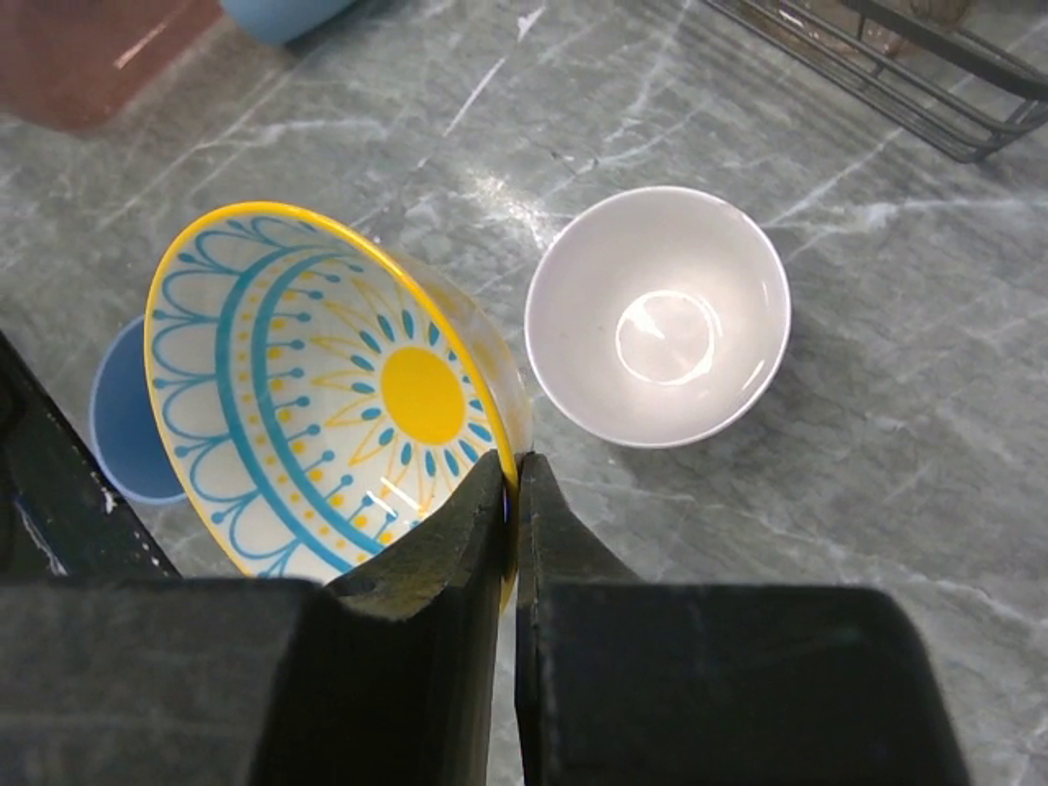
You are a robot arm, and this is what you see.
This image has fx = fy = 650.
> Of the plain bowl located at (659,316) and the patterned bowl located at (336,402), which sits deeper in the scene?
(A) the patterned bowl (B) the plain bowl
(B) the plain bowl
